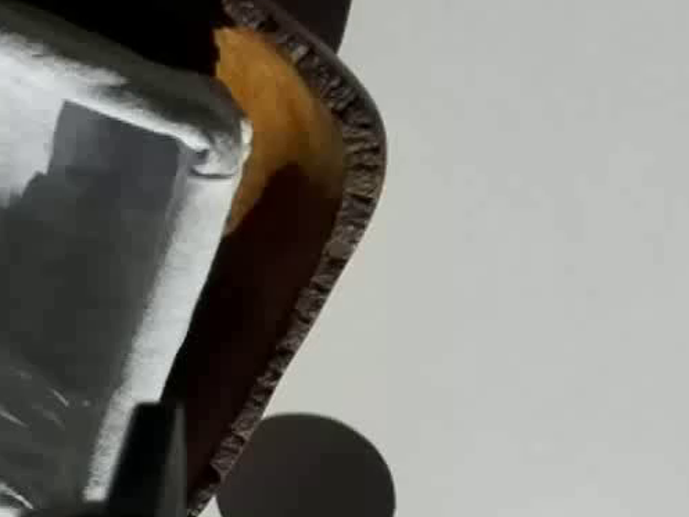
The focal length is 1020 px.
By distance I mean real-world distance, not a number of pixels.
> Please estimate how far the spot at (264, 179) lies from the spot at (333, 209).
4.6 cm or so.
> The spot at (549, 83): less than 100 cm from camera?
yes
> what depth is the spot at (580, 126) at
The spot at (580, 126) sits about 42.1 cm away.
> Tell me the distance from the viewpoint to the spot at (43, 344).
It's about 43.2 cm away.
